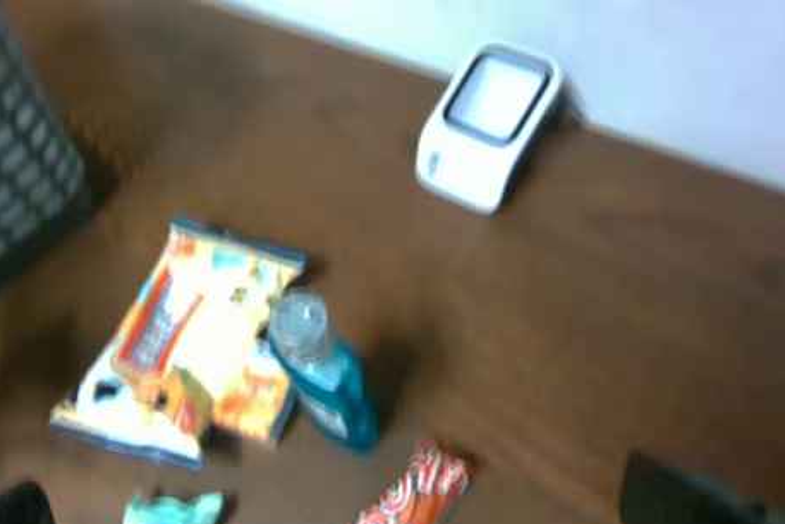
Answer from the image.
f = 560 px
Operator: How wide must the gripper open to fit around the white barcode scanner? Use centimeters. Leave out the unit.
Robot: 8.9
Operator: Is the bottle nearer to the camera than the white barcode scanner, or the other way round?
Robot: bottle
